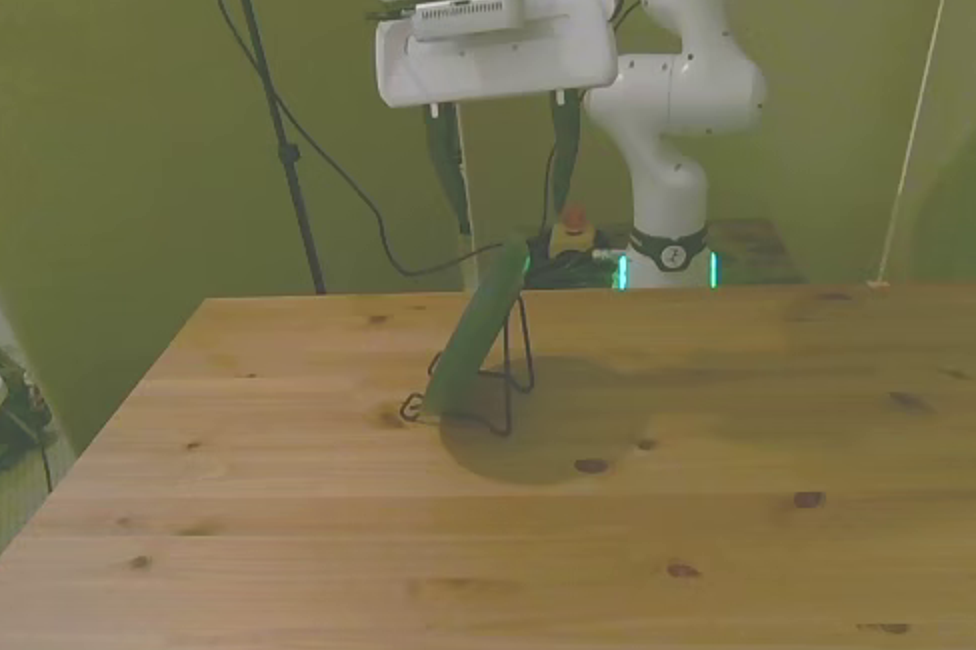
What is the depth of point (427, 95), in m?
0.644
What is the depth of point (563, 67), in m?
0.610
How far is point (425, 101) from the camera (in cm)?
65.0
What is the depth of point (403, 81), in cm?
64.3
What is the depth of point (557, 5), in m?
0.598
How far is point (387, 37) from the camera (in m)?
0.633
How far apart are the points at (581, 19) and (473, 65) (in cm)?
9.4
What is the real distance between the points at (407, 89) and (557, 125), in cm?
13.0
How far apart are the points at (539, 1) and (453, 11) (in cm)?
7.0
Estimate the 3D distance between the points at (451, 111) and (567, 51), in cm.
11.4
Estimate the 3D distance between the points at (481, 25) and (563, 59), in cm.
7.3
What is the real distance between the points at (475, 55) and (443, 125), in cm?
6.3
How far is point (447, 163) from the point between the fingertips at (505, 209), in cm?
6.2
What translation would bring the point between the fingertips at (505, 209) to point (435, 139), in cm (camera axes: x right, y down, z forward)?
-5.8, -5.7, -1.4
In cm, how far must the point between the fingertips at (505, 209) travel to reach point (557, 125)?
8.6
